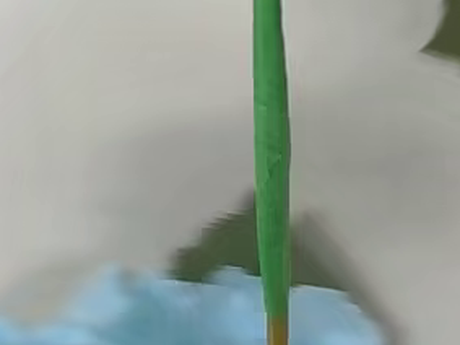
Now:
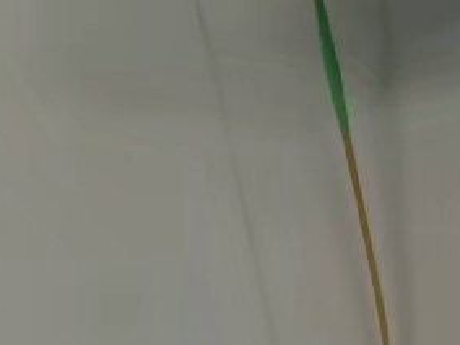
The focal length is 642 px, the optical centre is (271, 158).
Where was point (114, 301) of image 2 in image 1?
out of view
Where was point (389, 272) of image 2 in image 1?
out of view
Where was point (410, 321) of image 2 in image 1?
out of view
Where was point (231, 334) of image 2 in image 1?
out of view
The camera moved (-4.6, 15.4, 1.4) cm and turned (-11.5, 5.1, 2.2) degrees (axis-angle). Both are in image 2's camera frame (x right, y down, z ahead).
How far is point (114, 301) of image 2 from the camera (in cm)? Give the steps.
Same point in image 1: out of view, so can't triangulate
Depth ≈ 28.7 cm
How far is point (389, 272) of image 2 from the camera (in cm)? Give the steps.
Same point in image 1: out of view, so can't triangulate
Depth ≈ 23.5 cm
